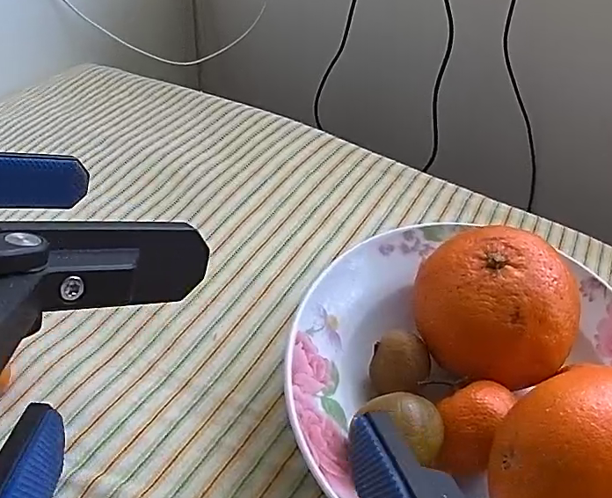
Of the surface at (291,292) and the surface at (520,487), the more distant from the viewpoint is the surface at (291,292).
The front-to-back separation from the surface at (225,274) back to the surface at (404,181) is 7cm.
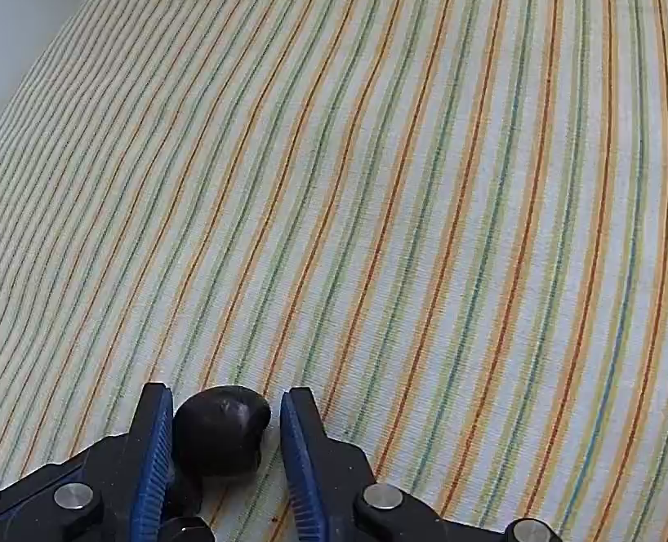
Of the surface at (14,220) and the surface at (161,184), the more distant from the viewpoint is the surface at (14,220).
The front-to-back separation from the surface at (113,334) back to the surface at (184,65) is 4cm.
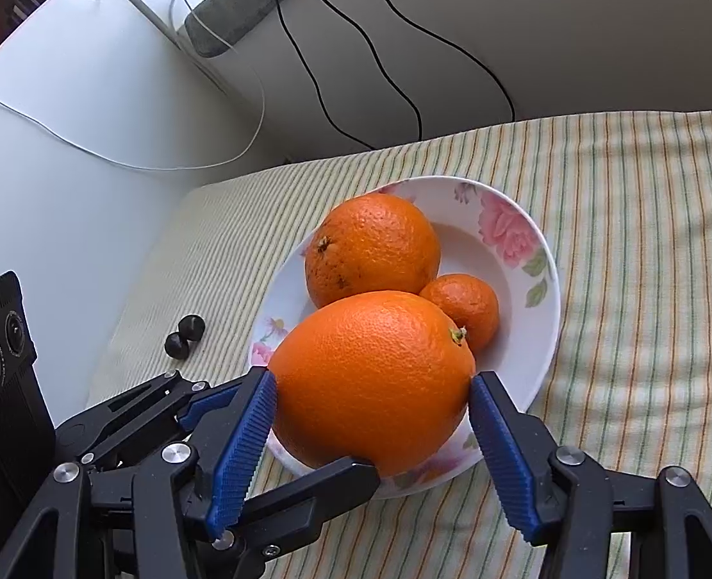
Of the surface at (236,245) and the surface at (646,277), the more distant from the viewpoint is the surface at (236,245).
